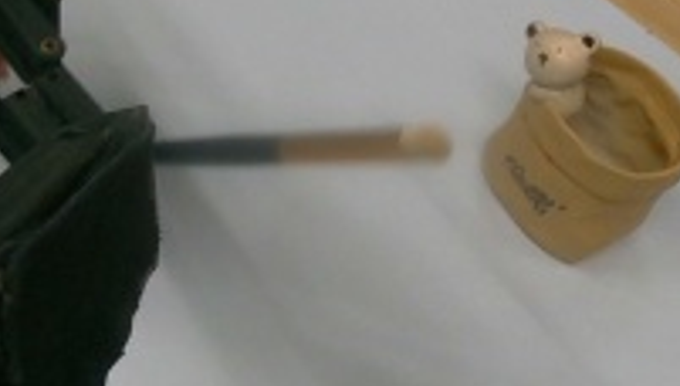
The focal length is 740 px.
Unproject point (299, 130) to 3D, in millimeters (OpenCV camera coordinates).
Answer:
(-21, -33, 387)

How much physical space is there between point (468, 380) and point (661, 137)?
141 mm

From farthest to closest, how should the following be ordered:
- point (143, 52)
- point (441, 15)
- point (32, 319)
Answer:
point (441, 15) > point (143, 52) > point (32, 319)

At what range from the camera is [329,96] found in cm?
40.2

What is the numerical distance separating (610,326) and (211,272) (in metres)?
0.184

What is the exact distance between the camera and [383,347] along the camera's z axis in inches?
12.82

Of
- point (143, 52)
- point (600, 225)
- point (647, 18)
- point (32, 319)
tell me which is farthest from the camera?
point (647, 18)

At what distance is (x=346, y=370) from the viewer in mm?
319

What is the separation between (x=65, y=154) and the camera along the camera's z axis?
0.262 ft

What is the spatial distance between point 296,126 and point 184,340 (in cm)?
12.5

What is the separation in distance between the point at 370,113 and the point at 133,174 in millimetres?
319

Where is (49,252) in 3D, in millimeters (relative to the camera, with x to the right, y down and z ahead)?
(-26, 5, 68)

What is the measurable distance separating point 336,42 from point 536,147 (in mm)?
152

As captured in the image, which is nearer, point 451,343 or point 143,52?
point 451,343

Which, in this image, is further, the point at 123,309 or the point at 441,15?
the point at 441,15

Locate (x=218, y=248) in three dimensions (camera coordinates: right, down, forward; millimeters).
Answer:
(-55, 25, 345)

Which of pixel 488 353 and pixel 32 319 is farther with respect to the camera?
pixel 488 353

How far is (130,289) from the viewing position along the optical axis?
86 mm

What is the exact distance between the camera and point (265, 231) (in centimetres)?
35.2

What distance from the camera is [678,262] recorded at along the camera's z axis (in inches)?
14.31

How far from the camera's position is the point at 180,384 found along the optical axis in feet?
1.015

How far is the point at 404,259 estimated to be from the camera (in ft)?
1.149

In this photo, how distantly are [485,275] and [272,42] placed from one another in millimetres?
180
